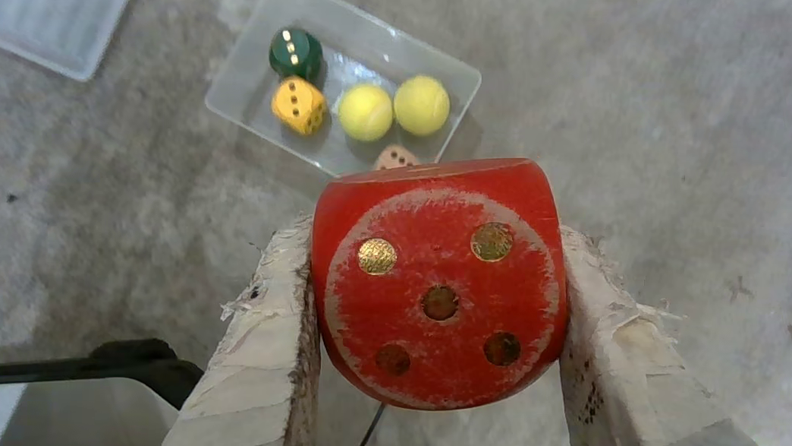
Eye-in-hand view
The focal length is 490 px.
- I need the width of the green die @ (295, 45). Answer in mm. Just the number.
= 61
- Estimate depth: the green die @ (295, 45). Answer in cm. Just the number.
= 56.3
